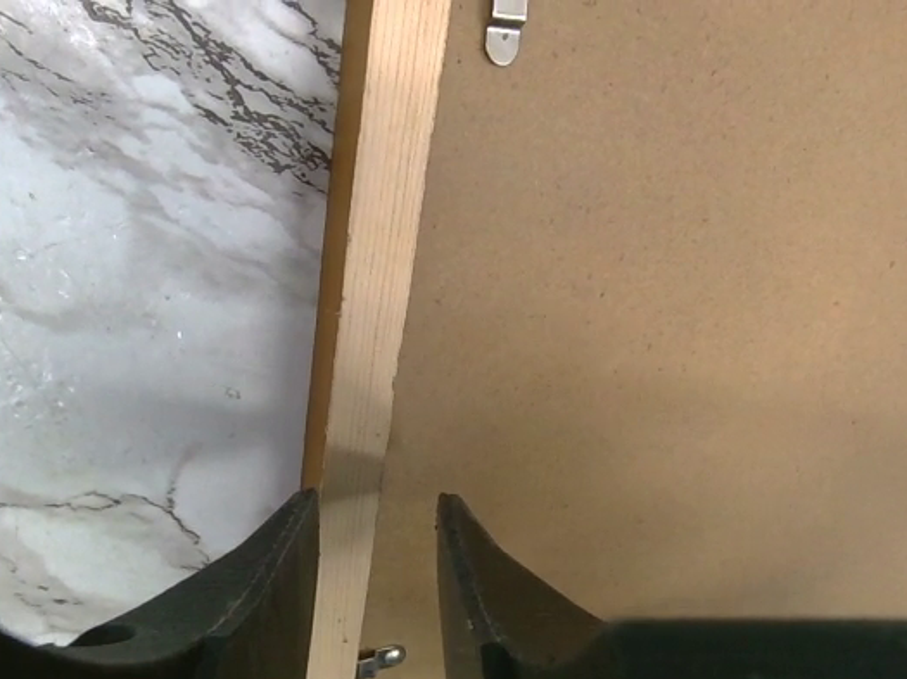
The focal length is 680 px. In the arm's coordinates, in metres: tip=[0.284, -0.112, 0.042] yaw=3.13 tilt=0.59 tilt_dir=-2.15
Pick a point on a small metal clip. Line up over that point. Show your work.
Small metal clip: pixel (508, 26)
Spot straight below the gripper: (364, 488)
Error right in the image ≈ 0.034 m
Error up in the image ≈ 0.096 m
Image right, in the arm's axes = (cos(yaw), sin(yaw)) = (cos(3.13), sin(3.13)) = (-1.000, 0.012)
Image up, in the arm's axes = (-sin(yaw), cos(yaw)) = (-0.012, -1.000)
Move = error right × image right + error up × image up = 0.034 × (-1.000, 0.012) + 0.096 × (-0.012, -1.000) = (-0.035, -0.096) m
Target = tip + move = (0.284, -0.112) + (-0.035, -0.096) = (0.249, -0.208) m
Length of the move = √((-0.035)² + (-0.096)²) = 0.102 m
Lined up to begin with (within 0.02 m)? 0.102 ≥ 0.02, so no
